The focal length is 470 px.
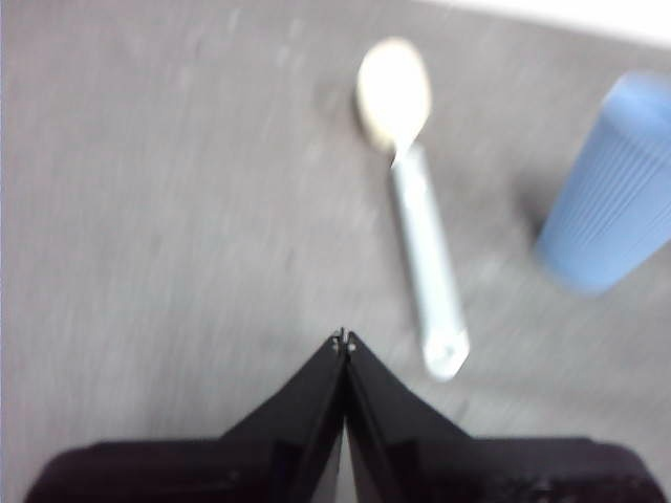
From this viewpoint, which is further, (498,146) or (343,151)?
(498,146)

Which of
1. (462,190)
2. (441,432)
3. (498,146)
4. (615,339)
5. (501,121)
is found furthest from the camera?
(501,121)

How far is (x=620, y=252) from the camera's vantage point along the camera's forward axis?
28.4 cm

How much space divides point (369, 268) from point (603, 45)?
0.65 meters

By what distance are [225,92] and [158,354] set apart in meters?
0.25

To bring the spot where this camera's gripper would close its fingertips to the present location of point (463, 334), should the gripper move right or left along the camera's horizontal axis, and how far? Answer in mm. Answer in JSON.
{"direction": "right", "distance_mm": 66}

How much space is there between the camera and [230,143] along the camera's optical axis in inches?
13.64

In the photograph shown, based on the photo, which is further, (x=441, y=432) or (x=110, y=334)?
(x=110, y=334)

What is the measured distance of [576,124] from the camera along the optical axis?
1.640 ft

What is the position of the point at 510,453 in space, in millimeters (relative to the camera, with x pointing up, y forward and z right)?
(-23, 55, 19)

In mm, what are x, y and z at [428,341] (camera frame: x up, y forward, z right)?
(-48, 255, 45)

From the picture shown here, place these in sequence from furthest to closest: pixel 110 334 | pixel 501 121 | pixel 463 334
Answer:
pixel 501 121 > pixel 463 334 > pixel 110 334

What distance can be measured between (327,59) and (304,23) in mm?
80

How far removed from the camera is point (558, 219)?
0.31 metres

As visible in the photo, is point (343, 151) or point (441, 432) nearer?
point (441, 432)

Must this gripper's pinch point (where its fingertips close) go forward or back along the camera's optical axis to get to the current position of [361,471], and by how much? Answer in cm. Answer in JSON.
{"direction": "back", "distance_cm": 2.5}

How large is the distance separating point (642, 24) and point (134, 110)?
712mm

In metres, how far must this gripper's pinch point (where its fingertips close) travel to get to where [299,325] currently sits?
0.12

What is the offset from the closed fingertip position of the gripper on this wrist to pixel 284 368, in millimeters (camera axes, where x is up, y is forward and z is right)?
(-26, 104, -29)

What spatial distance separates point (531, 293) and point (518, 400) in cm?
8.2

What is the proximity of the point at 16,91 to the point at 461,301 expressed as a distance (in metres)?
0.34

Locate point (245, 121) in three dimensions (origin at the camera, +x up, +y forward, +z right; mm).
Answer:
(102, 371, -76)

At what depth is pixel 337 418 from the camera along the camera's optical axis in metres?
0.11

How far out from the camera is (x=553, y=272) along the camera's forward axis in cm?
32.0

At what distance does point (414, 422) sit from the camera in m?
0.08

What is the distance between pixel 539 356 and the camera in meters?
0.27

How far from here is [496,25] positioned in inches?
26.31
